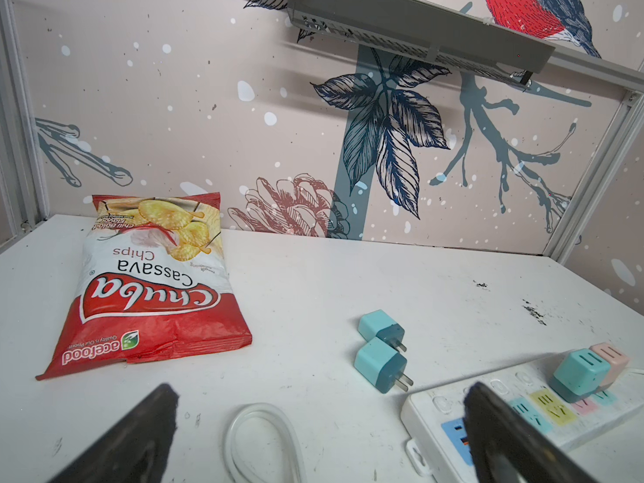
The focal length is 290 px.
If the right side of the image is trimmed away right up to the gripper, is the white power strip removed? yes
Which side should I shove the pink plug at (x=618, y=359) from, left or right, so it slides out of the frame across the more distant side edge? right
If the teal plug at (x=380, y=363) rolls and bumps the white power strip, does the white power strip get pushed left or right as the camera sees it? right
Which side of the teal plug at (x=380, y=363) is its far side from the gripper, right or left, as the camera sees it? right
